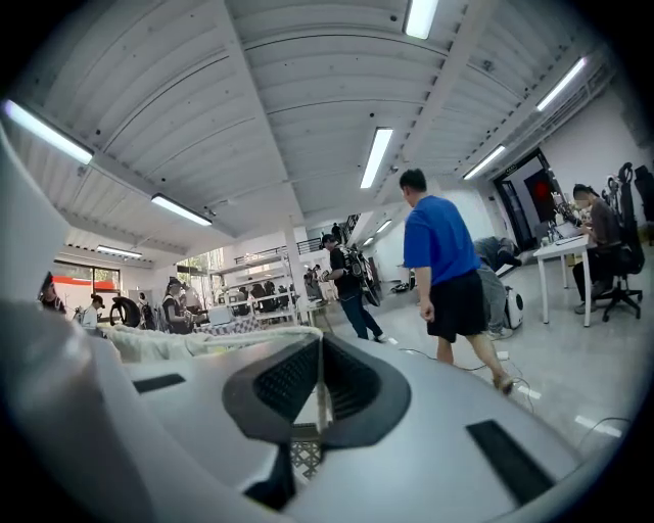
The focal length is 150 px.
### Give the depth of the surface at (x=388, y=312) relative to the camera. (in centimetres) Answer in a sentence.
The distance between the lens and the surface at (x=388, y=312) is 351.2 cm.

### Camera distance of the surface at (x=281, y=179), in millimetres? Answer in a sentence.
From the lens, the surface at (x=281, y=179) is about 2186 mm away.

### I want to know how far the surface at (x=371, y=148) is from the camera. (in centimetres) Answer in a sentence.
Relative to the camera, the surface at (x=371, y=148) sits at a depth of 162.6 cm.

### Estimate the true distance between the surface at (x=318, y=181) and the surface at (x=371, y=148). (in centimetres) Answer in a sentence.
The distance of the surface at (x=318, y=181) from the surface at (x=371, y=148) is about 126.5 cm.

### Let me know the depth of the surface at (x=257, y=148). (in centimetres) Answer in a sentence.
The surface at (x=257, y=148) has a depth from the camera of 166.4 cm.

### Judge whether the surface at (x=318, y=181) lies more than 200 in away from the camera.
No

